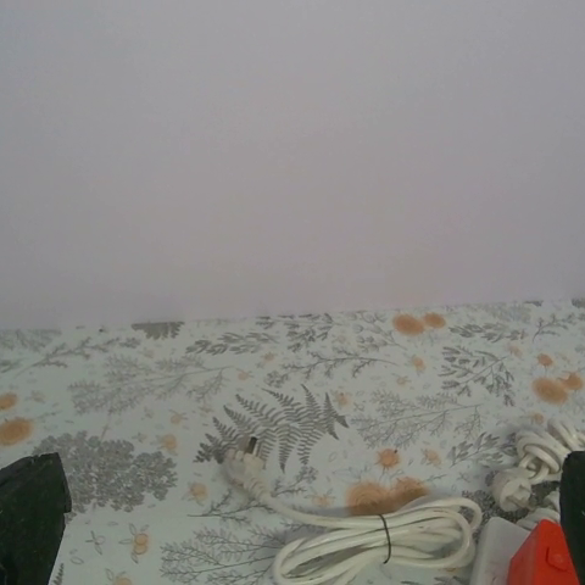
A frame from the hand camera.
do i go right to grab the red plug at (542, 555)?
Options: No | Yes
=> Yes
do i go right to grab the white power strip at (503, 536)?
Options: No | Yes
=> Yes
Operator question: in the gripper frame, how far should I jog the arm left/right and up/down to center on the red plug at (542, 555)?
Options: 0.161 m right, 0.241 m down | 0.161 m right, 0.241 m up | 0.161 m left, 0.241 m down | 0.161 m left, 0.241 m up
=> 0.161 m right, 0.241 m down
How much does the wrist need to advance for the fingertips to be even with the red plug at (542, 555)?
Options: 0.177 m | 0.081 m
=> 0.177 m
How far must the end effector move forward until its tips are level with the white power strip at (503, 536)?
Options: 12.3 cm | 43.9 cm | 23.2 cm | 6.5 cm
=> 23.2 cm
